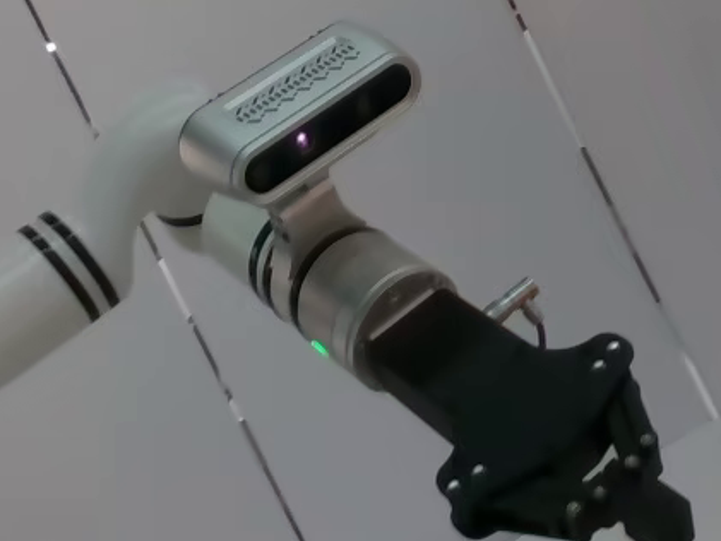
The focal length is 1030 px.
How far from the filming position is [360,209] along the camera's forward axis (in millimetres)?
946

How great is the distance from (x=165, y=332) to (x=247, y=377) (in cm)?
8.0

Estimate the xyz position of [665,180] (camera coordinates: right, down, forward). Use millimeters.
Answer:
(267, -79, 897)

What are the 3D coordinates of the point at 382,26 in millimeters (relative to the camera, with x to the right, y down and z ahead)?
(21, -225, 961)

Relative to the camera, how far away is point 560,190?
981 millimetres

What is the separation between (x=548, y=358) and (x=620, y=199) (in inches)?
22.56

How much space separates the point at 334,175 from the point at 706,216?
328mm

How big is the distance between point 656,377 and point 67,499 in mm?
543

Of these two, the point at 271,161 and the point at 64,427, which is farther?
the point at 64,427

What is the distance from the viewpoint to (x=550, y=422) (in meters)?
0.413

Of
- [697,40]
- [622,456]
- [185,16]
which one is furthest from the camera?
[185,16]

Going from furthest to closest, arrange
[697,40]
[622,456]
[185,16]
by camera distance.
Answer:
1. [185,16]
2. [697,40]
3. [622,456]

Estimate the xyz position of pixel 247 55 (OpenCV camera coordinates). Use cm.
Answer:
(-10.0, -19.1, 93.3)

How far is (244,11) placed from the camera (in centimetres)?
93.5

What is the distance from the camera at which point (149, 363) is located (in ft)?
2.951

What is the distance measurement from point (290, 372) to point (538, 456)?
1.752 ft

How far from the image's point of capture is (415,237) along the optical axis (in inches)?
37.57

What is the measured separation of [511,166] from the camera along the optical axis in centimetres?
97.4

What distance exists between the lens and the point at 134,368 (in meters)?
0.896

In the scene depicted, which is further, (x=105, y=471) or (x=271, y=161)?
(x=105, y=471)

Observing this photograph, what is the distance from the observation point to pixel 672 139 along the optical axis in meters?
0.866

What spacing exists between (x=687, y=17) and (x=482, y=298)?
31.2 centimetres
